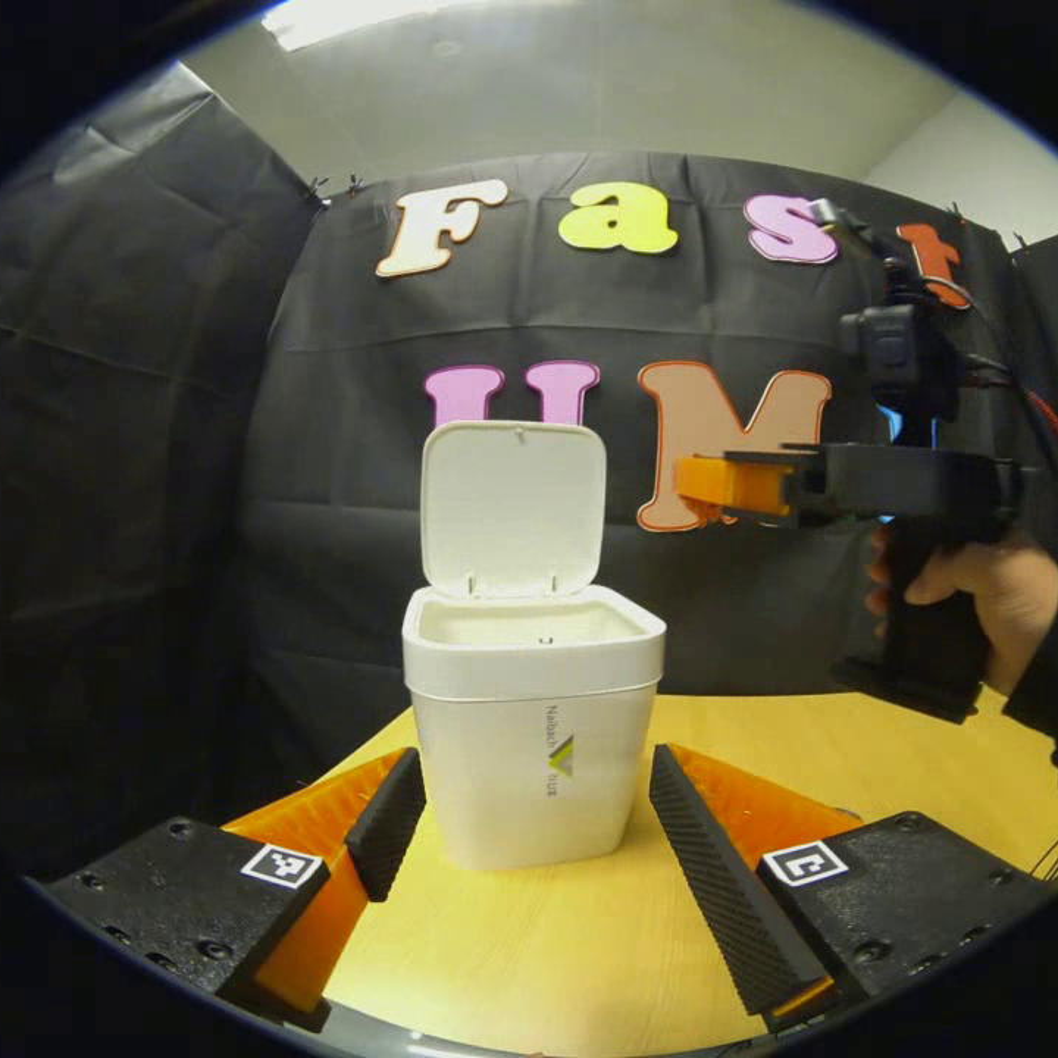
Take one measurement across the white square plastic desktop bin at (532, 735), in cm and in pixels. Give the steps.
Actual size ≈ 18.8 cm
Opposite edges: (403, 645), (663, 645)
Size in pixels = 663 - 403 = 260 px
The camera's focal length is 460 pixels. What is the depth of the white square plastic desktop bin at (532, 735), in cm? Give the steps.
Distance = focal length * actual size / size in pixels = 460 * 18.8 / 260 = 33.3 cm
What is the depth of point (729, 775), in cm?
11.0
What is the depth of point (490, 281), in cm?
74.0
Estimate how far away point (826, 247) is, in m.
0.587
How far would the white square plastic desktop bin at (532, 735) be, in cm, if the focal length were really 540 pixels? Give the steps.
Distance = focal length * actual size / size in pixels = 540 * 18.8 / 260 = 39.0 cm
